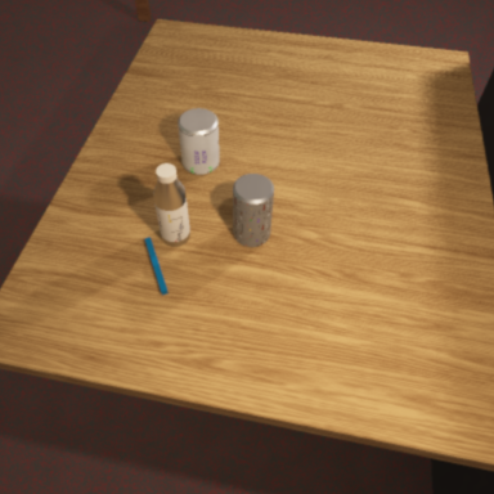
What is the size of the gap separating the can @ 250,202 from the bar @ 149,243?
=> 5.4 inches.
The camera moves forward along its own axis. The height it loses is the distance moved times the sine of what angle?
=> 54 degrees.
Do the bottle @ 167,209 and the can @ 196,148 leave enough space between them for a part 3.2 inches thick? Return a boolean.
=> True
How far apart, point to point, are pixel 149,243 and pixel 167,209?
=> 3.9 inches.
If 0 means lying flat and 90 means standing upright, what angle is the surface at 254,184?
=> 0 degrees.
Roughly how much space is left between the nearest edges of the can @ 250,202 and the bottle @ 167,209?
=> 3.0 inches.
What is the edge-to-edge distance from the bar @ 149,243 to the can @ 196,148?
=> 6.8 inches.
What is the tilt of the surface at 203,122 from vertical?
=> 89 degrees.
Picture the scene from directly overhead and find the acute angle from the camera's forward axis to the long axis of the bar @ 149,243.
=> 22 degrees.
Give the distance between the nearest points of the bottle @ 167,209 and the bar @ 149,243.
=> 0.7 inches.
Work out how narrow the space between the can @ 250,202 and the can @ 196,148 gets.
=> 5.2 inches.
